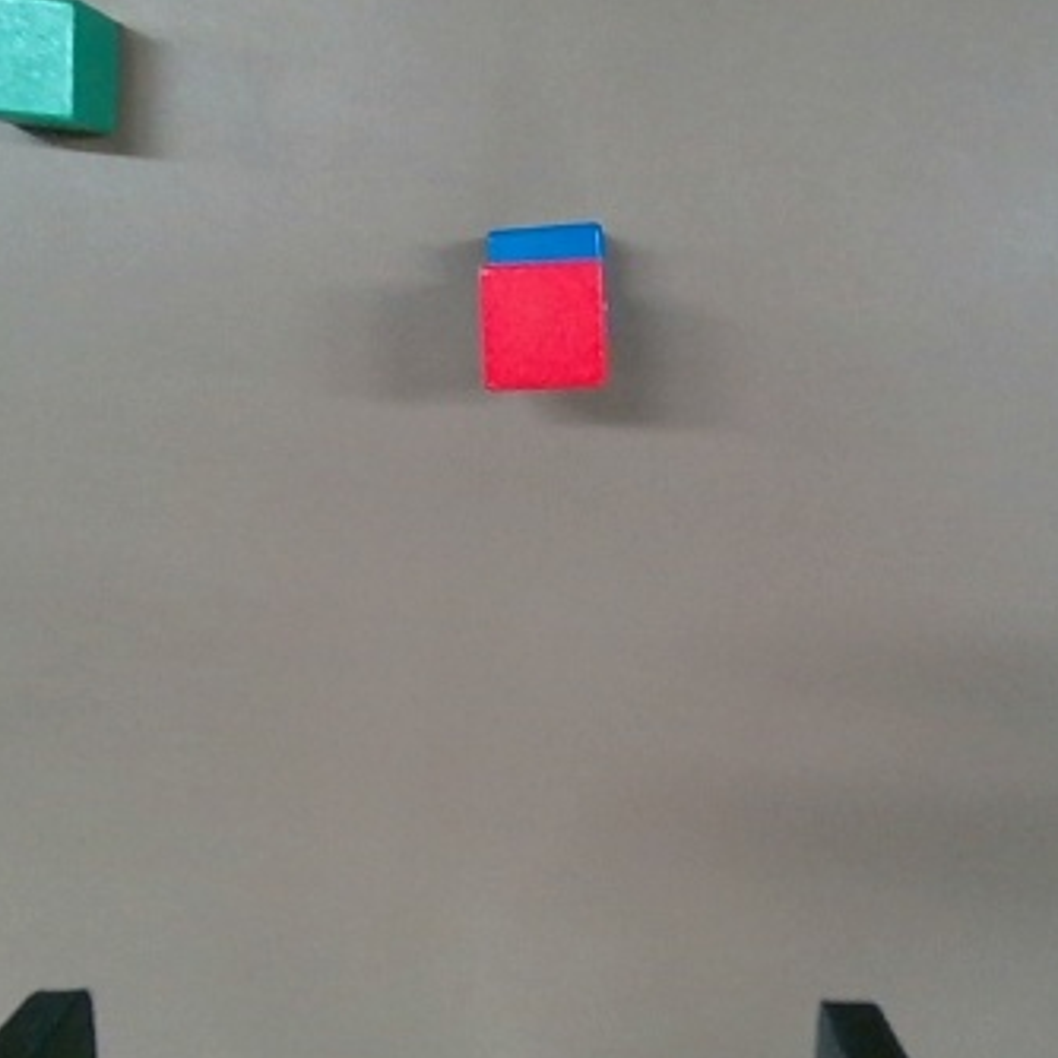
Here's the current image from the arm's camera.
**To reach the green cube near 39,55, does the red block near 536,308 need to go left or right, judging by the image?**
Left

**From this view, does the red block near 536,308 appear wider than 1.3 inches? Write 1 for yes and 0 for no.**
1

**In the frame, which way do you look from the red block near 536,308 to find the green cube near 39,55: down or up?**
Up

